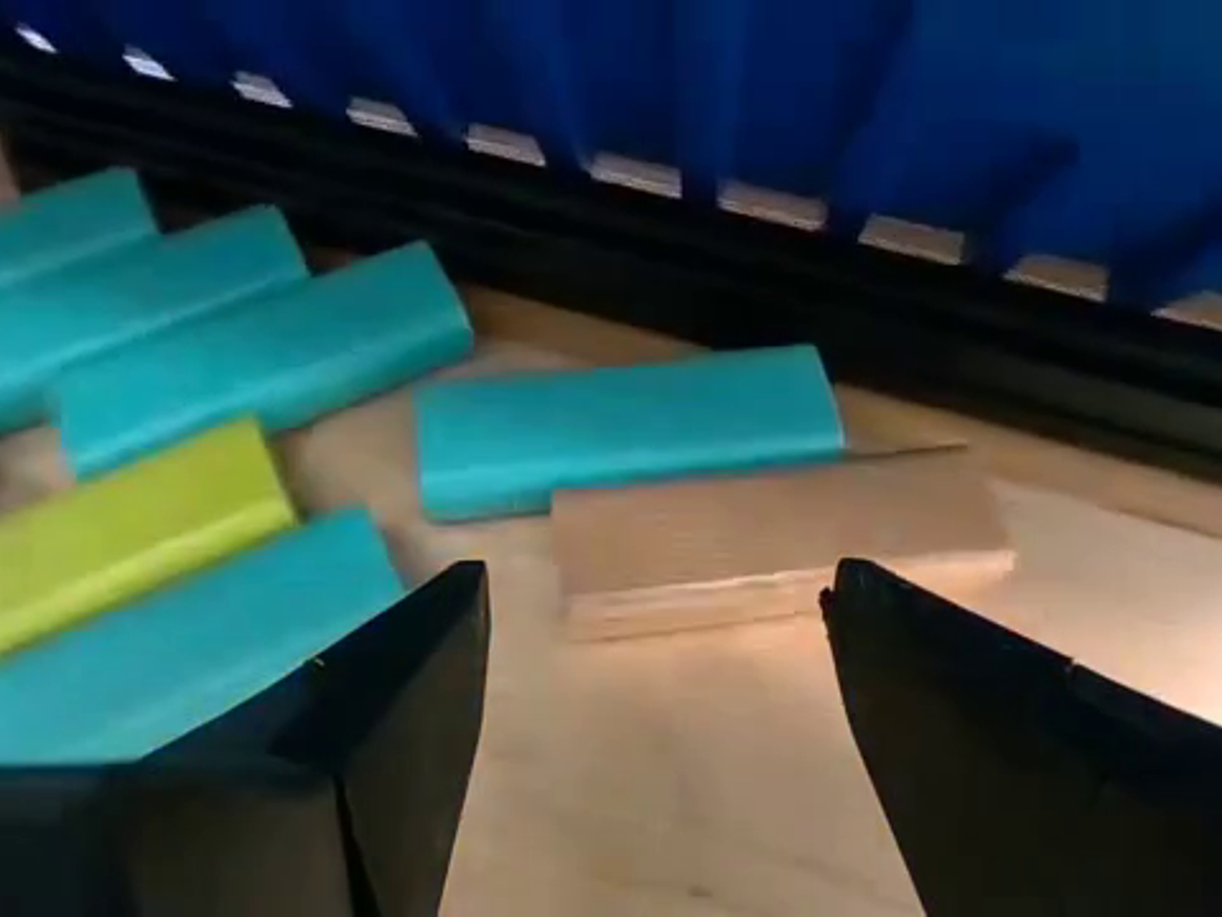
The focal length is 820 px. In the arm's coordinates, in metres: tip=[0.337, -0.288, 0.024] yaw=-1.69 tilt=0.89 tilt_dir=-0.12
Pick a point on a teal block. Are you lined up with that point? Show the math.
Teal block: at (625, 429)
Going straight down, the gripper lands at: (654, 661)
Error right in the picture ≈ -0.005 m
Error up in the picture ≈ 0.038 m
Picture right, in the arm's axes = (cos(yaw), sin(yaw)) = (cos(-1.69), sin(-1.69)) = (-0.119, -0.993)
Picture up, in the arm's axes = (-sin(yaw), cos(yaw)) = (0.993, -0.119)
Move = error right × picture right + error up × picture up = -0.005 × (-0.119, -0.993) + 0.038 × (0.993, -0.119) = (0.038, 0.000) m
Goal = tip + move = (0.337, -0.288) + (0.038, 0.000) = (0.375, -0.288) m
Distance to move = √(0.038² + 0.000²) = 0.038 m
Lined up (within 0.02 m)? 0.038 ≥ 0.02, so no
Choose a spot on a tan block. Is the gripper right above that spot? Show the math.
Tan block: at (777, 554)
Going straight down, the gripper lands at: (654, 661)
Error right in the picture ≈ 0.019 m
Error up in the picture ≈ 0.013 m
Picture right, in the arm's axes = (cos(yaw), sin(yaw)) = (cos(-1.69), sin(-1.69)) = (-0.119, -0.993)
Picture up, in the arm's axes = (-sin(yaw), cos(yaw)) = (0.993, -0.119)
Move = error right × picture right + error up × picture up = 0.019 × (-0.119, -0.993) + 0.013 × (0.993, -0.119) = (0.011, -0.020) m
Goal = tip + move = (0.337, -0.288) + (0.011, -0.020) = (0.348, -0.308) m
Distance to move = √(0.011² + (-0.020)²) = 0.023 m
Lined up (within 0.02 m)? 0.023 ≥ 0.02, so no
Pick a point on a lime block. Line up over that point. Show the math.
Lime block: at (44, 574)
Going straight down, the gripper lands at: (654, 661)
Error right in the picture ≈ -0.097 m
Error up in the picture ≈ 0.010 m
Picture right, in the arm's axes = (cos(yaw), sin(yaw)) = (cos(-1.69), sin(-1.69)) = (-0.119, -0.993)
Picture up, in the arm's axes = (-sin(yaw), cos(yaw)) = (0.993, -0.119)
Move = error right × picture right + error up × picture up = -0.097 × (-0.119, -0.993) + 0.010 × (0.993, -0.119) = (0.021, 0.095) m
Goal = tip + move = (0.337, -0.288) + (0.021, 0.095) = (0.358, -0.193) m
Distance to move = √(0.021² + 0.095²) = 0.097 m
Lined up to begin with (within 0.02 m)? 0.097 ≥ 0.02, so no
